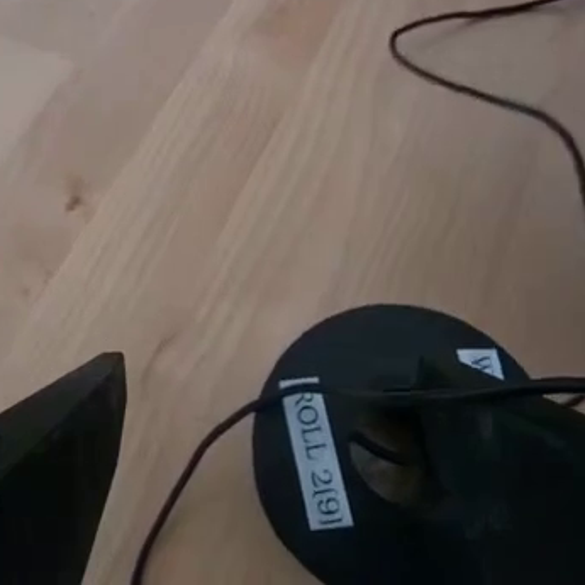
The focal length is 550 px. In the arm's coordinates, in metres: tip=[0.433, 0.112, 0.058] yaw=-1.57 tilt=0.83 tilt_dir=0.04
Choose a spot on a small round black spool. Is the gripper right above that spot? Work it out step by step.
Small round black spool: pixel (365, 346)
Where the gripper would land: (271, 413)
Error right in the image ≈ 0.024 m
Error up in the image ≈ 0.015 m
Image right, in the arm's axes = (cos(yaw), sin(yaw)) = (cos(-1.57), sin(-1.57)) = (0.001, -1.000)
Image up, in the arm's axes = (-sin(yaw), cos(yaw)) = (1.000, 0.001)
Move = error right × image right + error up × image up = 0.024 × (0.001, -1.000) + 0.015 × (1.000, 0.001) = (0.015, -0.024) m
Target = tip + move = (0.433, 0.112) + (0.015, -0.024) = (0.448, 0.088) m
Distance to move = √(0.015² + (-0.024)²) = 0.028 m
Lined up (within 0.02 m)? 0.028 ≥ 0.02, so no
